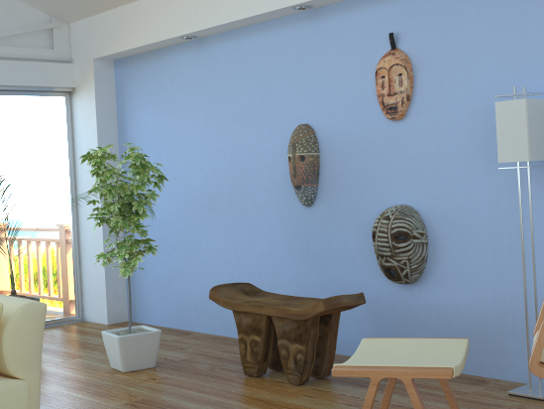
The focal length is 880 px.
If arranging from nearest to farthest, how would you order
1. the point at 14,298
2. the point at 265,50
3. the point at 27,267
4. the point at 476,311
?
1. the point at 14,298
2. the point at 476,311
3. the point at 265,50
4. the point at 27,267

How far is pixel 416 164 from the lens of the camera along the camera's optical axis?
16.5 feet

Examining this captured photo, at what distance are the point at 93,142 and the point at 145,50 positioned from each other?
0.94 metres

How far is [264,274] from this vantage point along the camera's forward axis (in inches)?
240

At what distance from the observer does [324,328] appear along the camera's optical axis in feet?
16.0

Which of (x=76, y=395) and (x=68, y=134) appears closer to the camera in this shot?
(x=76, y=395)

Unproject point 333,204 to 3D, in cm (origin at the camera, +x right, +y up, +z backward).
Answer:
(39, 0, -556)

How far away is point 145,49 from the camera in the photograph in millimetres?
6861

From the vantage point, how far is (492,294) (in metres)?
4.71

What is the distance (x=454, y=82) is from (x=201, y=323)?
9.40 ft

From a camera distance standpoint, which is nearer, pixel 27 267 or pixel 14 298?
pixel 14 298

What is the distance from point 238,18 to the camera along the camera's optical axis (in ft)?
19.1

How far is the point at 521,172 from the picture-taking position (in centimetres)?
454

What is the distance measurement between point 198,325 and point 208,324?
0.13m

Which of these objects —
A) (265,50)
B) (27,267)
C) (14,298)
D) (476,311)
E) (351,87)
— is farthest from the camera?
(27,267)

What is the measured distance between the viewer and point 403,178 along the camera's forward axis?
5121mm

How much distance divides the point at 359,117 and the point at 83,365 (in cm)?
236

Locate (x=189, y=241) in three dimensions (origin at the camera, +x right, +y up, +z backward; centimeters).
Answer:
(-63, -28, -671)

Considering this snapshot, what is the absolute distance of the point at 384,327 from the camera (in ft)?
17.4

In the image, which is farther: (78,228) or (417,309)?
(78,228)

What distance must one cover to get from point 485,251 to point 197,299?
8.63 ft

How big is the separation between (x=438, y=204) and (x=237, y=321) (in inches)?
53.1

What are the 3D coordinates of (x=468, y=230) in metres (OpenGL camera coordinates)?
(1.07, -0.14, -4.81)
